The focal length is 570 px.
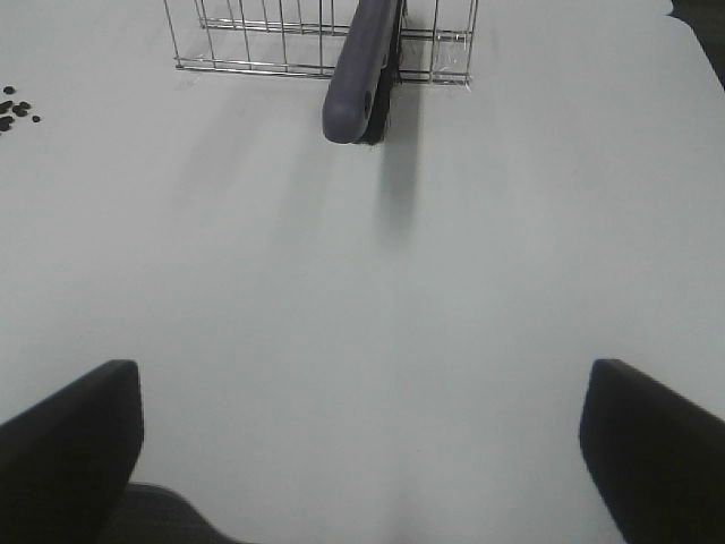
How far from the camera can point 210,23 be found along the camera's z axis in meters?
0.62

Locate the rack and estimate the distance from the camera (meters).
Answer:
[261,35], 0.613 meters

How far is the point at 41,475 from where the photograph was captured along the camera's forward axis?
85 millimetres

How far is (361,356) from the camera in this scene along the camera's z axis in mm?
378

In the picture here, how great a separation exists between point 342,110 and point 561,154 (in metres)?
0.25

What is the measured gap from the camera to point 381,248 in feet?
1.43

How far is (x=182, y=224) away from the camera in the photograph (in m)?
0.45

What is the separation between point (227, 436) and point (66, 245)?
202mm

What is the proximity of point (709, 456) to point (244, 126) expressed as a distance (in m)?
0.49

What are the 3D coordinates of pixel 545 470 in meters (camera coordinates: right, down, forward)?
(0.107, 0.128, 0.335)

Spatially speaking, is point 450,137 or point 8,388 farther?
point 450,137

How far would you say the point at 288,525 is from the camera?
1.030 ft

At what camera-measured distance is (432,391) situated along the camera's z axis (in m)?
0.36

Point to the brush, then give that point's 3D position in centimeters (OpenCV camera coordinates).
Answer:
(363,69), at (0.0, -11.4, 35.3)

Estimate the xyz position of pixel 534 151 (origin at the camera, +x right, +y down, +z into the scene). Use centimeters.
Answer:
(15.3, -9.0, 50.8)

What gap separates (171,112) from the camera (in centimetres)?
52.9

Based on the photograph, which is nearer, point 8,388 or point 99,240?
point 8,388

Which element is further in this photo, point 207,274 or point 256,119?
point 256,119

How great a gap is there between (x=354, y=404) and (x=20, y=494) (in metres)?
0.29
